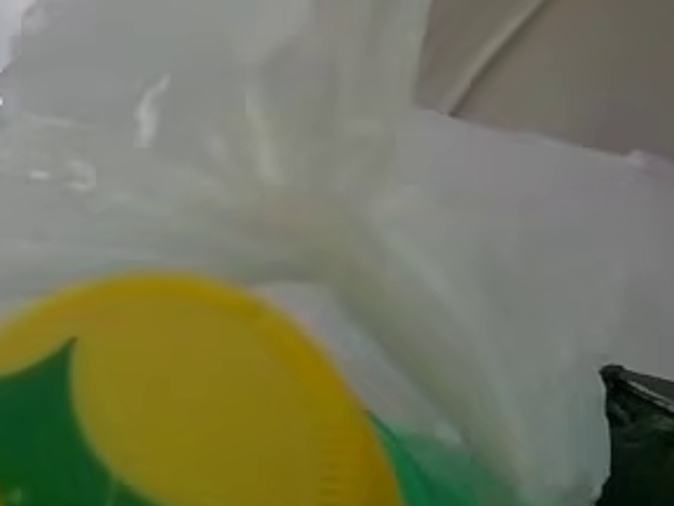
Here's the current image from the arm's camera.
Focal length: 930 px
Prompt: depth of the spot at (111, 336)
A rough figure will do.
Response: roughly 0.06m

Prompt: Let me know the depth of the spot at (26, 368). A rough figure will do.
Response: roughly 0.06m

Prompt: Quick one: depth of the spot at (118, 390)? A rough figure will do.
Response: roughly 0.06m

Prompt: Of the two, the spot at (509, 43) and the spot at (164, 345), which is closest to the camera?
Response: the spot at (164, 345)

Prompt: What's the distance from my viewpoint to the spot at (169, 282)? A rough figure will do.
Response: roughly 0.06m

